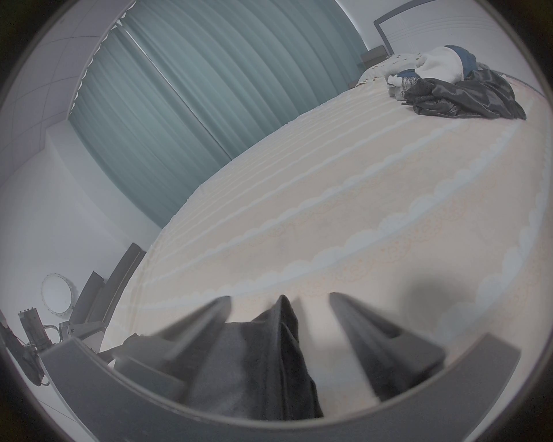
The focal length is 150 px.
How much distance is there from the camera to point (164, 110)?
103.9 centimetres

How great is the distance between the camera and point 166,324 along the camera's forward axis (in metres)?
0.165

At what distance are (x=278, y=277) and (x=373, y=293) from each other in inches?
2.96

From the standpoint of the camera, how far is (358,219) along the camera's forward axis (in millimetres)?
116

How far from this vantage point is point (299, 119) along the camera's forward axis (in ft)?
2.499

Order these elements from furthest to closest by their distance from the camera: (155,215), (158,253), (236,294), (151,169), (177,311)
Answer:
(155,215) → (151,169) → (158,253) → (177,311) → (236,294)

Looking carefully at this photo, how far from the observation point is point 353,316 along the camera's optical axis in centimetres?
6.4

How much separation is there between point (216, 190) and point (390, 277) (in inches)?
23.71

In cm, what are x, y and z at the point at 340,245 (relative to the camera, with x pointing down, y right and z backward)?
(1.9, 5.0, -11.0)

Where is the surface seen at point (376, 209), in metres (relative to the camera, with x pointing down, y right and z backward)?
(-0.010, 0.084, -0.111)

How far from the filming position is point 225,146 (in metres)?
1.338

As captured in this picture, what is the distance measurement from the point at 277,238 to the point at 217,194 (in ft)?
1.336

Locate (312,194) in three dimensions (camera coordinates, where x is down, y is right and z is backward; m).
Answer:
(-0.032, 0.044, -0.177)

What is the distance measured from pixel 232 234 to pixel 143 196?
226.6cm

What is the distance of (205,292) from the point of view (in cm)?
16.3

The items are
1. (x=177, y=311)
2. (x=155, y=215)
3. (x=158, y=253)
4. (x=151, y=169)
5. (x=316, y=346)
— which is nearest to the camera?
(x=316, y=346)

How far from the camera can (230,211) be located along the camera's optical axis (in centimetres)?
29.6

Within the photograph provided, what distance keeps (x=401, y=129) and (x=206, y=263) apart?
35.9 centimetres

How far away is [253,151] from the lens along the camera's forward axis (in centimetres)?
78.9

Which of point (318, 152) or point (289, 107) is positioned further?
point (289, 107)

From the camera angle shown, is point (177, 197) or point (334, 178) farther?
point (177, 197)

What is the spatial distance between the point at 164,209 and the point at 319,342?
232.4 cm

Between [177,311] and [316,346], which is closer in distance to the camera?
[316,346]
